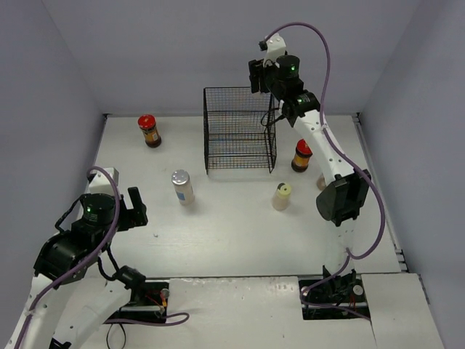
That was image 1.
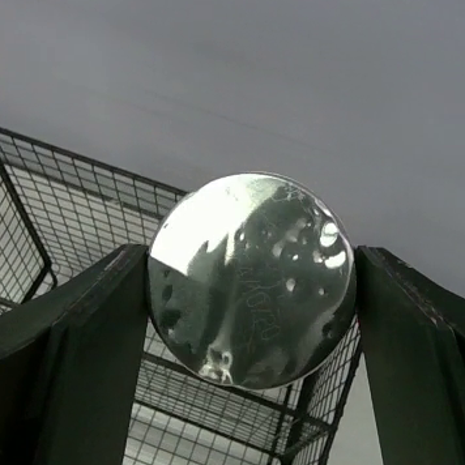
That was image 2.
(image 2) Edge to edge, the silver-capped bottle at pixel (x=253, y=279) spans 5.4 centimeters.
